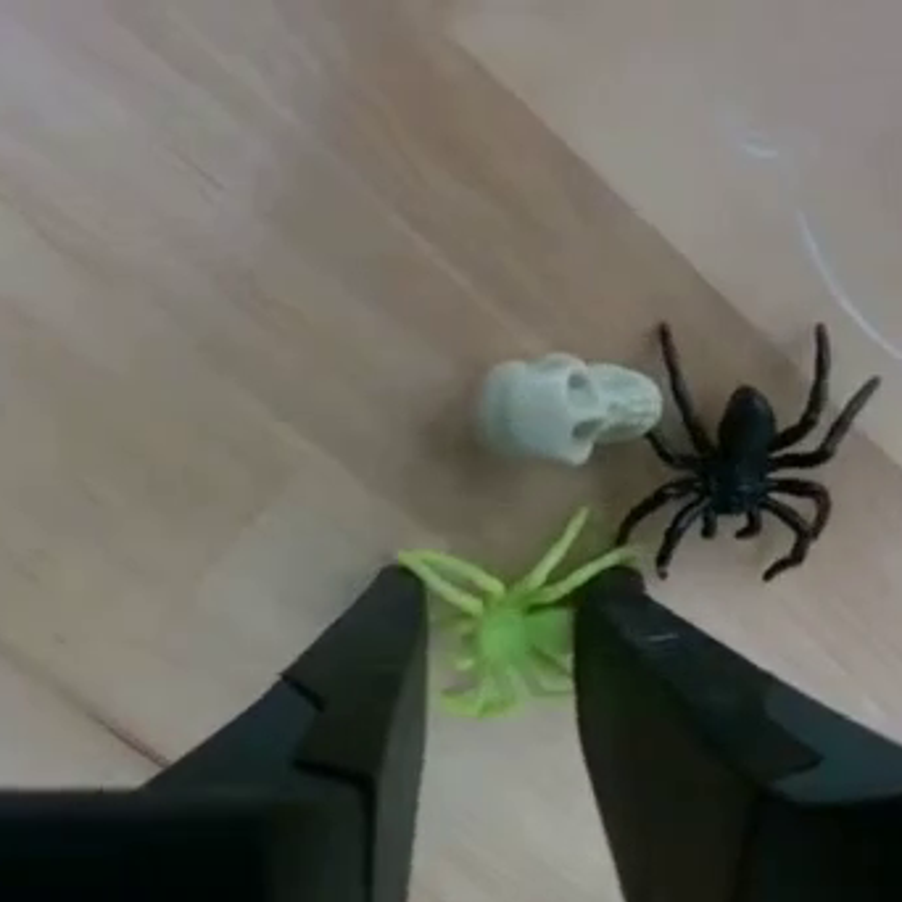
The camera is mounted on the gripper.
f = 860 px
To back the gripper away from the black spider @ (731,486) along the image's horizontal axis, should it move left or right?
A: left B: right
A
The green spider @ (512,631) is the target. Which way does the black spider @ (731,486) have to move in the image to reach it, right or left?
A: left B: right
A
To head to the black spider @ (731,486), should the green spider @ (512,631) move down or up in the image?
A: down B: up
B
